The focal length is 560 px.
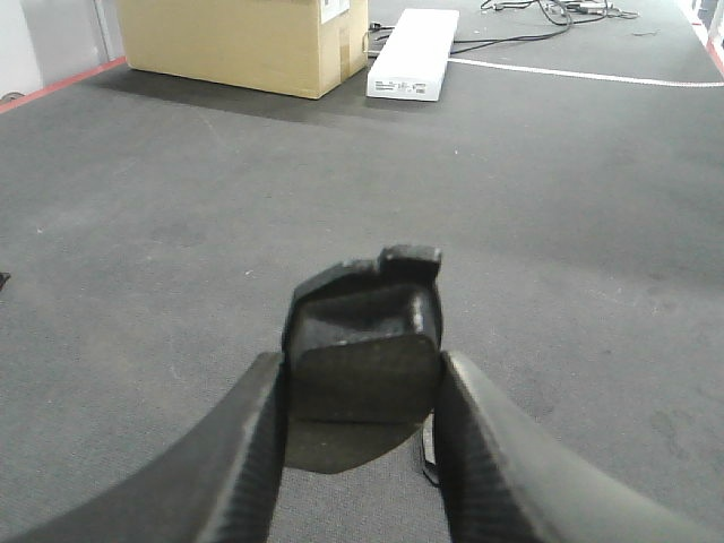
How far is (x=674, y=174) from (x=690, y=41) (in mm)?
844

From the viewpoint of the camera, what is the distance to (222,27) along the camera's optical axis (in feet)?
3.528

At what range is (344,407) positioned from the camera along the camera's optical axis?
11.8cm

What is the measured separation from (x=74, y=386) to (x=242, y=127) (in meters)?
0.592

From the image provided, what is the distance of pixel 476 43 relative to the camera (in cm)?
144.6

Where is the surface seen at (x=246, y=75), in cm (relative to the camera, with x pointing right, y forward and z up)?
(-22.9, 111.4, 35.4)

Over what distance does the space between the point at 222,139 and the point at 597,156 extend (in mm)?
607

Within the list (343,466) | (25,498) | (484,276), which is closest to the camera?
(343,466)

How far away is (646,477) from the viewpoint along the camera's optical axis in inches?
16.65

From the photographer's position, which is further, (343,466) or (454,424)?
(343,466)

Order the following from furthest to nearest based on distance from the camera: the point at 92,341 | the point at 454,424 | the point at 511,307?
the point at 511,307
the point at 92,341
the point at 454,424

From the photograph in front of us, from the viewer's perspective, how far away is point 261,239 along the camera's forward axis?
2.245ft

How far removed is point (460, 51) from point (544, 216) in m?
0.792

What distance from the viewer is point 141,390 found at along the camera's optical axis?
487 mm

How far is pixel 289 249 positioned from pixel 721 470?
0.464 metres

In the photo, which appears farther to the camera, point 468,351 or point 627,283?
point 627,283

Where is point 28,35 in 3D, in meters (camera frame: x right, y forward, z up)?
(-0.658, 1.115, 0.432)

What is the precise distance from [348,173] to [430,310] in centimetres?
73.5

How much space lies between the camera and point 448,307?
581 millimetres

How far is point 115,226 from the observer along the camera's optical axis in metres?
0.703

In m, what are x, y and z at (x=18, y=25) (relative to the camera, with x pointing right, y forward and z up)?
(-0.663, 1.089, 0.443)

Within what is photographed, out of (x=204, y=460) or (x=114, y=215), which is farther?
(x=114, y=215)

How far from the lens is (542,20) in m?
1.648
